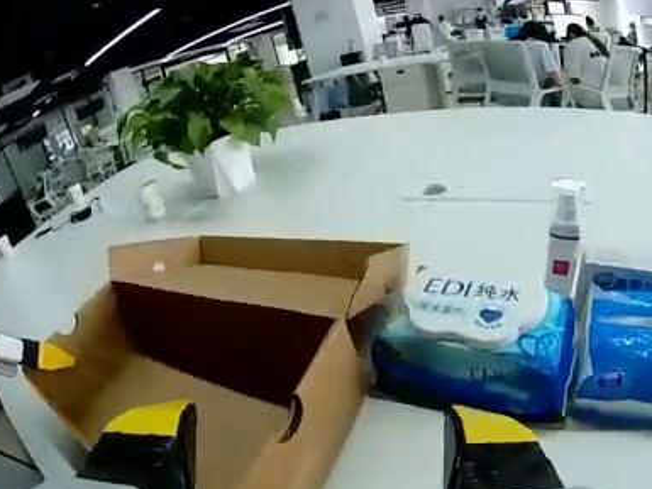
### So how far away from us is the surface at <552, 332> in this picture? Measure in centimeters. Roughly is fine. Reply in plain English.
The surface at <552, 332> sits about 20 cm away.

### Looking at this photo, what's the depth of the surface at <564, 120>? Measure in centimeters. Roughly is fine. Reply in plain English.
That's 72 cm.

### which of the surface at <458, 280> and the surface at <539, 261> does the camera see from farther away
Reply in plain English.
The surface at <539, 261> is the farther one.

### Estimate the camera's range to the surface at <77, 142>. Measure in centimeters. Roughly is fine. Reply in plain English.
Roughly 486 cm.

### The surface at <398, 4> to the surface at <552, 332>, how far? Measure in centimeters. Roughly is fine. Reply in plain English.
My estimate is 666 cm.

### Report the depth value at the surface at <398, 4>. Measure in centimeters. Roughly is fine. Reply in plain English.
Estimated at 517 cm.

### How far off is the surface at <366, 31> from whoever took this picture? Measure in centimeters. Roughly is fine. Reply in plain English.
Estimated at 461 cm.

